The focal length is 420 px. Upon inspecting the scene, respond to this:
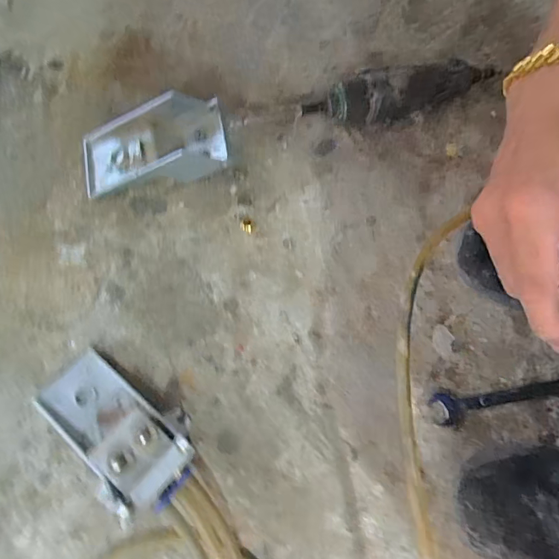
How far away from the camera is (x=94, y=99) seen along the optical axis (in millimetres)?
511

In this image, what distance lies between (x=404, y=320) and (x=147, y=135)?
1.110 feet

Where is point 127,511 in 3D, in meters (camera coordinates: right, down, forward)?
(-0.107, 0.164, 0.298)

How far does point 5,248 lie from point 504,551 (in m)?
0.55

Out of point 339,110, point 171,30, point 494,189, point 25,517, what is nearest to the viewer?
point 494,189

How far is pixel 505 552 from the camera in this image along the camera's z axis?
34.3 cm

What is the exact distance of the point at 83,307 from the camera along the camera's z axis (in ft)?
1.42

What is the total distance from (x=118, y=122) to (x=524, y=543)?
21.67 inches

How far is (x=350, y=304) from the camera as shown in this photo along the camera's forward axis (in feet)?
1.43

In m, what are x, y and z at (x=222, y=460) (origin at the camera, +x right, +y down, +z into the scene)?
(-0.053, 0.169, 0.392)

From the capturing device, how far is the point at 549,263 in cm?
19.9

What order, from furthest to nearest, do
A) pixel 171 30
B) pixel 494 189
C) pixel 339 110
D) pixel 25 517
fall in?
pixel 171 30
pixel 339 110
pixel 25 517
pixel 494 189

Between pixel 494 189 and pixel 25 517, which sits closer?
pixel 494 189

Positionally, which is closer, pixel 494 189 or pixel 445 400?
pixel 494 189

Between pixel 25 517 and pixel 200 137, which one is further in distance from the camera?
pixel 200 137

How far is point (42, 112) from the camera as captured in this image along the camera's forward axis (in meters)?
0.50

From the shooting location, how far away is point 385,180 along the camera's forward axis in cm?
47.6

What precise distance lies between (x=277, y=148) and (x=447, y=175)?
0.20 m

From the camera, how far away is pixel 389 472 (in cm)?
39.5

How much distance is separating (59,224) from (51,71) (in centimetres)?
20.5

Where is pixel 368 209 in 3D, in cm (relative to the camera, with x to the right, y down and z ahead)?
(9.9, -7.8, 46.8)

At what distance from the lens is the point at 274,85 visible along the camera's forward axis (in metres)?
0.50

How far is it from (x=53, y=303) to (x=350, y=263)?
0.31m
